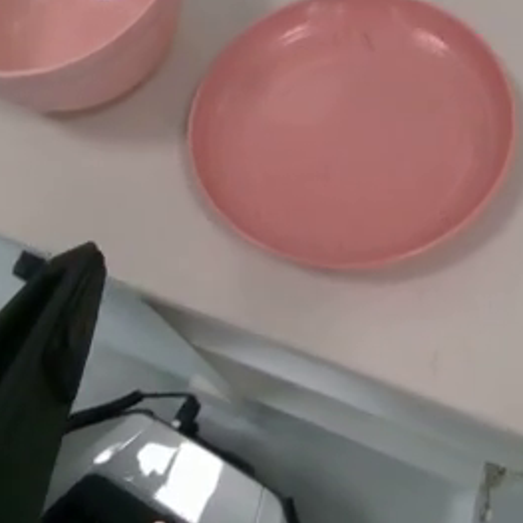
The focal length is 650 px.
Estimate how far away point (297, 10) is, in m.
0.368
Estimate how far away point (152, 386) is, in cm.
112.7
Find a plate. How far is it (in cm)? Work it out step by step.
Location: (352, 126)
Opposite edges: (208, 201), (497, 57)
Size in the image = √((497 - 208)² + (201 - 57)²) = 323 px
True size ≈ 17.0 cm
Depth = focal length × true size / size in the image = 650 × 17.0 / 323 = 34.2 cm
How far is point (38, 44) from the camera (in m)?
0.394
